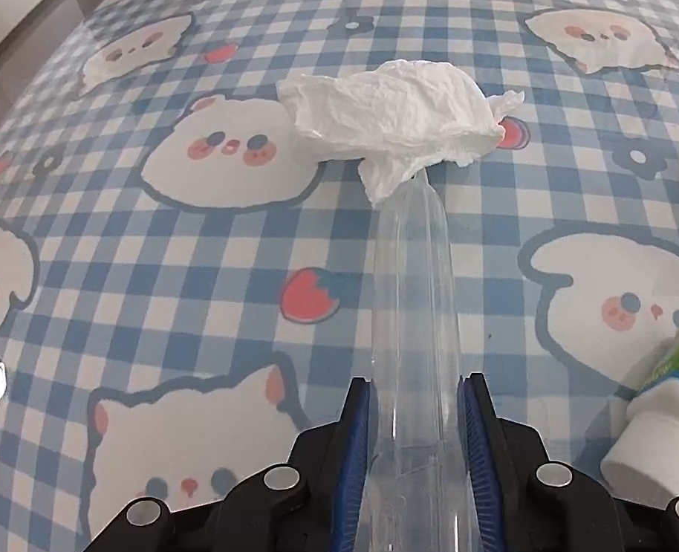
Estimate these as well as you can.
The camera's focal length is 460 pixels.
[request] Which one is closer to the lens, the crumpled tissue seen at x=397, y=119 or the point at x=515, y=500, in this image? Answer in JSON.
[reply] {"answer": "point at x=515, y=500"}
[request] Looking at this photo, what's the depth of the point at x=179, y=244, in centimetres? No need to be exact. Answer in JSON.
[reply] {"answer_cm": 19}
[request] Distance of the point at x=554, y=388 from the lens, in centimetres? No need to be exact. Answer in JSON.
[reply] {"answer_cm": 14}
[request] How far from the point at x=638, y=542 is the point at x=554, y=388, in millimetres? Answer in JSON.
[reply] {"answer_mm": 87}
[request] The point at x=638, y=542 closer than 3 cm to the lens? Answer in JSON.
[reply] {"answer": false}
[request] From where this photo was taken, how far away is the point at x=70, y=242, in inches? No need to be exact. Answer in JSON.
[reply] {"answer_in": 8}
